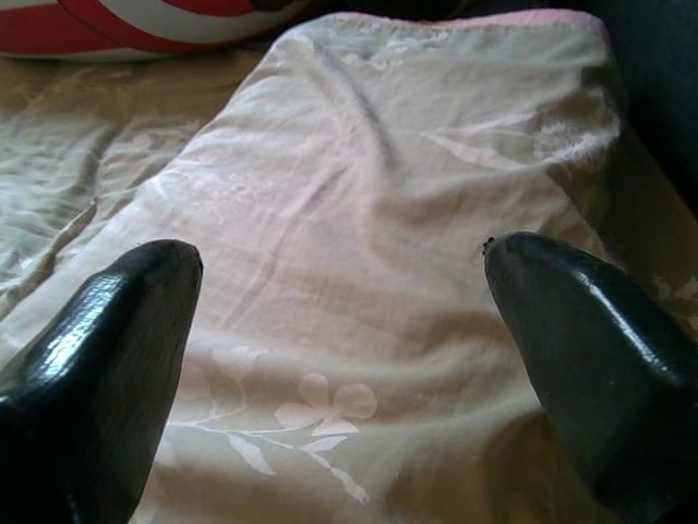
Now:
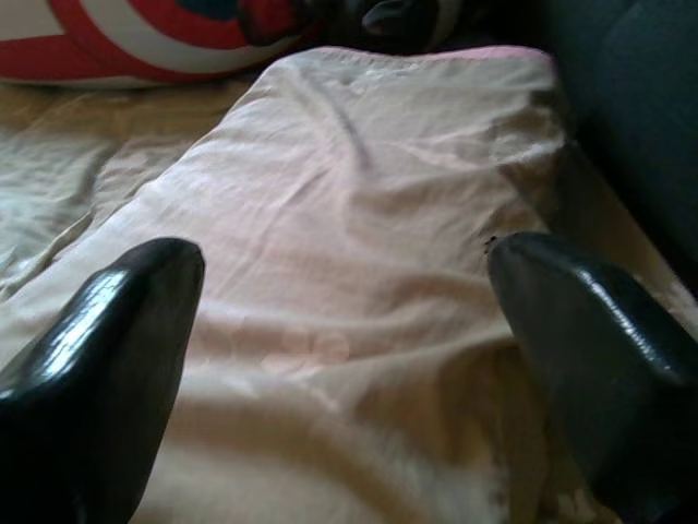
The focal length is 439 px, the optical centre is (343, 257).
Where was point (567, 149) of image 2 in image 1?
[623, 139]
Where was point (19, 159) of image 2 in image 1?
[18, 144]
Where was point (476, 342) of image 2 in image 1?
[526, 400]
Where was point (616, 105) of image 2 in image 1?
[678, 78]
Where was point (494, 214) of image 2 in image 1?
[542, 228]
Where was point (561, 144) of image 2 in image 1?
[616, 133]
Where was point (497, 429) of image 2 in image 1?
[550, 504]
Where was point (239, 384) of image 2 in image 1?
[249, 450]
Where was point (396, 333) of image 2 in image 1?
[431, 385]
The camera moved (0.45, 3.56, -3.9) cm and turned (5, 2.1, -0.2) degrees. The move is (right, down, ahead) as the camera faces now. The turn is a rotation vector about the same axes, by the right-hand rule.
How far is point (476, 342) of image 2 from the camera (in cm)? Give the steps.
Same point in image 1: (526, 400)
Lens distortion: small
With the camera's turn undone = (526, 400) rotated by (-5, -2.1, 0.2) degrees = (512, 442)
Shift in y = 442 - 342 = 100 px
Pixels from centre = 442 - 257 = 185 px
Depth = (focal length * move down - pixels from centre * move ahead) / shift = (439 * 3.56 - 185 * (-3.9)) / 100 = (1562.84 - (-721.5)) / 100 = 2284.34 / 100 = 22.8 cm
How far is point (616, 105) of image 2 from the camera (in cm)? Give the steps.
Same point in image 1: (678, 78)
Lens distortion: small
With the camera's turn undone = (678, 78) rotated by (-5, -2.1, 0.2) degrees = (644, 126)
Shift in x = 644 - 616 = 28 px
Pixels from centre = 644 - 343 = 301 px
Depth = (focal length * move right - pixels from centre * move ahead) / shift = (439 * 0.45 - 301 * (-3.9)) / 28 = (197.55 - (-1173.9)) / 28 = 1371.45 / 28 = 49.0 cm
